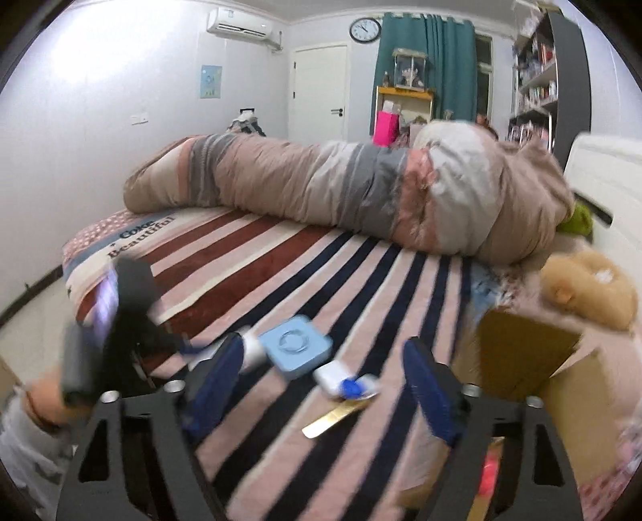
- Is the distance from the camera to the rolled quilt at column 341, row 192 greater than the distance to the blue box at column 295, row 351? Return a boolean.
- true
- Is the distance from the camera to the surface at column 192, row 207 greater than the distance to the surface at column 235, row 169? Return a boolean.
- true
- Is the distance from the camera to the surface at column 521, row 280 greater than the distance to the surface at column 373, row 451? Return a boolean.
- true
- Is the distance from the camera to the surface at column 435, row 79 greater than the distance to the surface at column 333, row 411? Return a boolean.
- true
- Distance of the surface at column 228, row 97 from the lens? Round it.
- approx. 216 cm
- how far is it the rolled quilt at column 341, row 192 to the blue box at column 295, row 351
Round it.
- approx. 43 cm
- What is the Euclidean distance between the surface at column 333, row 411 and the surface at column 192, row 207? Round it.
- approx. 86 cm
